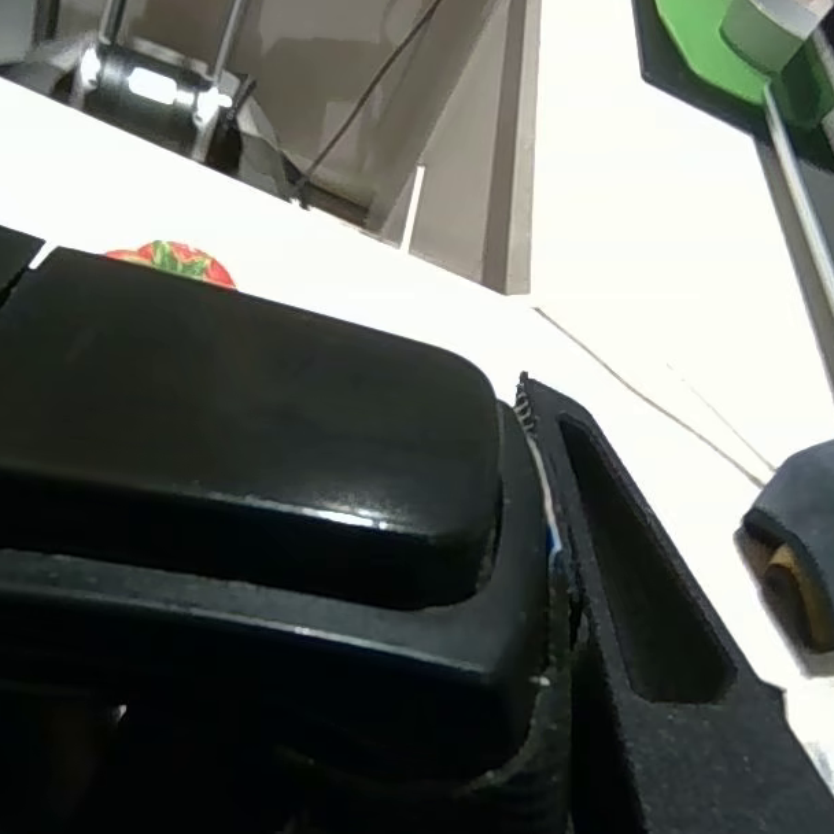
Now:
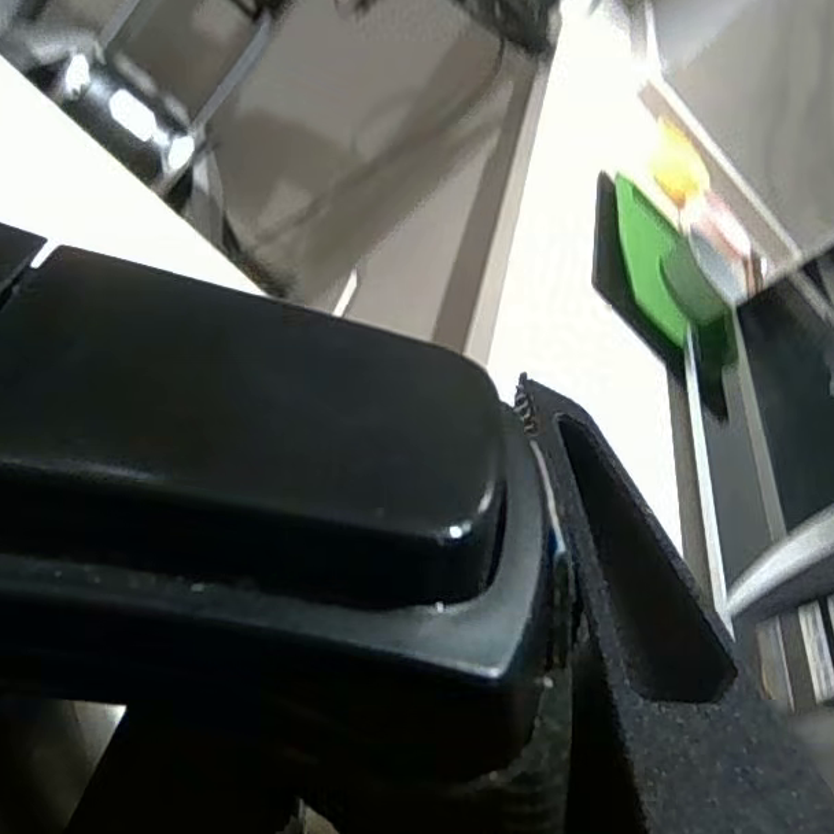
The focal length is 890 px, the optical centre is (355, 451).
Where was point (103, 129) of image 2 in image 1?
[126, 108]
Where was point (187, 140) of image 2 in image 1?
[214, 92]
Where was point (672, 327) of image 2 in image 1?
[746, 88]
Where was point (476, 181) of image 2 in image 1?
[505, 22]
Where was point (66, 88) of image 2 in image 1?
[83, 83]
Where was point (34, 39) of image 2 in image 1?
[53, 52]
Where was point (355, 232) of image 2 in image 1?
[410, 122]
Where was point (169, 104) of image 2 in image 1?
[193, 67]
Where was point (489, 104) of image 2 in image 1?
out of view
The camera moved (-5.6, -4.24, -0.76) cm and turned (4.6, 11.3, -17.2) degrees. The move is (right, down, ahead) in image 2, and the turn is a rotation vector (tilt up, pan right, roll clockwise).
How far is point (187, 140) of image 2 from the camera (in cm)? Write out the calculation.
Match in image 1: (214, 92)
Lens distortion: small
With the camera's turn undone = (214, 92) rotated by (-4.6, -11.3, 17.2) degrees = (142, 108)
Disparity in x = 142 - 187 = -45 px
Pixels from centre = 142 - 355 = -213 px
Depth = (focal length × move right - pixels from centre × move ahead) / disparity = (890 × (-5.6) - (-213) × (-0.76)) / (-45) = (-4984 - 161.88) / (-45) = -5145.88 / (-45) = 114.4 cm
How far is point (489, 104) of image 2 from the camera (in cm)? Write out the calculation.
Match in image 1: out of view, so can't triangulate
Estimated depth ≈ 132.5 cm
